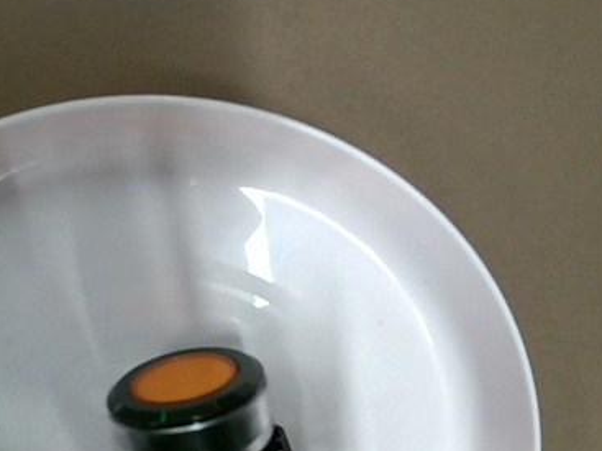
closest between the orange switch seen at (187, 414) and the white plate seen at (420, 282): The orange switch.
closest between point (292, 371) and point (228, 109): Point (228, 109).
closest between point (560, 314) and point (100, 66): Point (100, 66).
